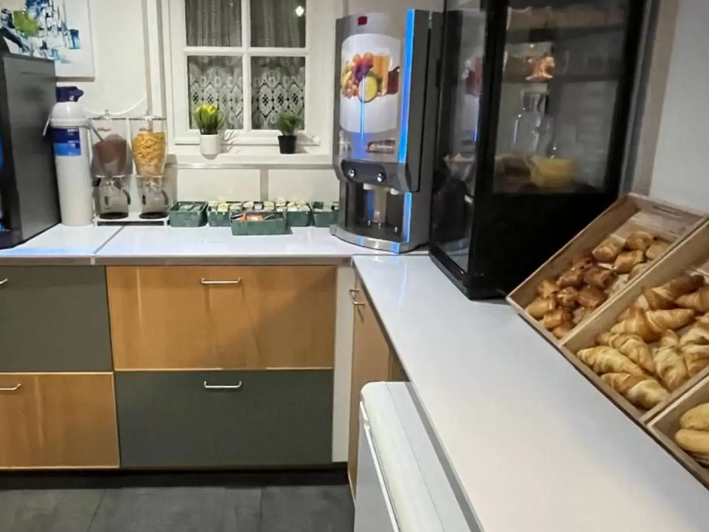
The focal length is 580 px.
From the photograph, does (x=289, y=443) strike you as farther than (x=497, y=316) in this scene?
Yes

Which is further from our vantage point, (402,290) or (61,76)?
(61,76)

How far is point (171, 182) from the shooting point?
8.01ft

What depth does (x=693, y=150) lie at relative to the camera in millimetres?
1408

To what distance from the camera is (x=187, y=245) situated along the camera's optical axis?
1.95m

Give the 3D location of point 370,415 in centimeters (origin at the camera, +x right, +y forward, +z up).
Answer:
(2, 116, -29)

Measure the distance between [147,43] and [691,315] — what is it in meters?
2.09

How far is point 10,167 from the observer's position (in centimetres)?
181

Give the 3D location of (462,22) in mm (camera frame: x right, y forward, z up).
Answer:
(302, 1744, 723)

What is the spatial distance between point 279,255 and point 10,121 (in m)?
1.00

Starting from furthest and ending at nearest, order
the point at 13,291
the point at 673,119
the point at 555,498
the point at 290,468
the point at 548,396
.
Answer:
the point at 290,468 → the point at 13,291 → the point at 673,119 → the point at 548,396 → the point at 555,498

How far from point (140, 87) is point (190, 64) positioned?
0.24 m

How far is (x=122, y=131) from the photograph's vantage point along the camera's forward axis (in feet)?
7.69

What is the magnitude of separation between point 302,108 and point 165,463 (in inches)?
61.1

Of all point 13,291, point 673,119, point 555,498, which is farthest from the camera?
point 13,291

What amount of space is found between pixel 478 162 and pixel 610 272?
401 millimetres

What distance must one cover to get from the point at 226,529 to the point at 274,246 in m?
0.96

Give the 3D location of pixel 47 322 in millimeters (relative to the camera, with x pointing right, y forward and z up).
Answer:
(-1053, 1866, -189)

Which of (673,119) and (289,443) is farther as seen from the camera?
(289,443)

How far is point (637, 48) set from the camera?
154 cm

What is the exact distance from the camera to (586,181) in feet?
5.45

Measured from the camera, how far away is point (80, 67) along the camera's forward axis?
2.23 meters

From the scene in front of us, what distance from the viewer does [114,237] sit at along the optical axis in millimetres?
2022
